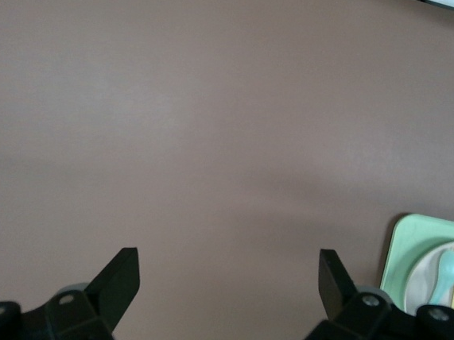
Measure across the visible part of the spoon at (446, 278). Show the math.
Actual size ≈ 8.6 cm
Edges: (441, 299), (453, 250)
Size in the image = √((453 − 441)² + (299 − 250)²) = 50 px
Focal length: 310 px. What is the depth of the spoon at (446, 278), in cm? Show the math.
Depth = focal length × actual size / size in the image = 310 × 8.6 / 50 = 53.3 cm
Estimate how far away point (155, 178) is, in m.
0.492
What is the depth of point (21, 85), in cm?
47.1
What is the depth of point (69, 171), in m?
0.481
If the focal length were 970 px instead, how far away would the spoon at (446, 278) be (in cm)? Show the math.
Depth = focal length × actual size / size in the image = 970 × 8.6 / 50 = 166.8 cm
